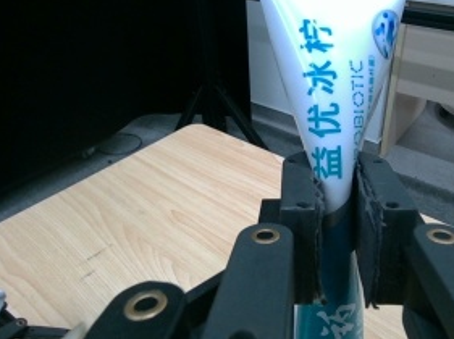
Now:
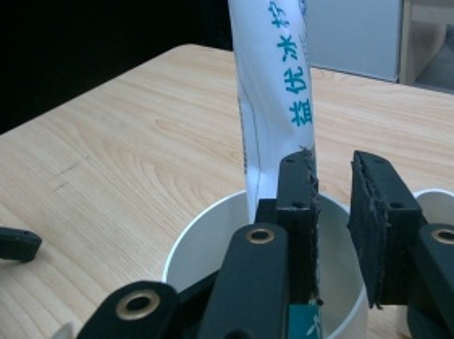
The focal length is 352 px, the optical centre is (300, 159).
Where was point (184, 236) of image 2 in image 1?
out of view
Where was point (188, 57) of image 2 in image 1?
[198, 139]
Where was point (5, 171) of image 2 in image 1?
[35, 252]
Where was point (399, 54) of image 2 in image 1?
[383, 119]
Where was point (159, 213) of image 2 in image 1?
hidden
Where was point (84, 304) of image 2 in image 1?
out of view
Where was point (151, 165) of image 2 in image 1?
[168, 261]
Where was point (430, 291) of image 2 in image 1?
on the gripper
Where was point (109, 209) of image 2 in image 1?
hidden
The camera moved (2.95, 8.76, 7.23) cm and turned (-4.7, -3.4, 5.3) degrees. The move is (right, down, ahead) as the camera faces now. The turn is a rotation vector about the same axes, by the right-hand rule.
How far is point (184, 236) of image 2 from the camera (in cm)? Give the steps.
Same point in image 1: out of view, so can't triangulate
Estimated depth ≈ 13.9 cm
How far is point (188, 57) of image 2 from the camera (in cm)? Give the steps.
Same point in image 1: (198, 139)
Lens distortion: small
Without the rotation = (198, 139) rotated by (4.7, 3.4, -5.3) degrees = (217, 119)
Shift in y = 119 − 57 = 62 px
Pixels from centre = 119 − 159 = -40 px
Depth = (focal length × move down − pixels from centre × move ahead) ÷ shift = (352 × 8.76 − (-40) × 7.23) ÷ 62 = (3083.52 − (-289.2)) ÷ 62 = 3372.72 ÷ 62 = 54.4 cm
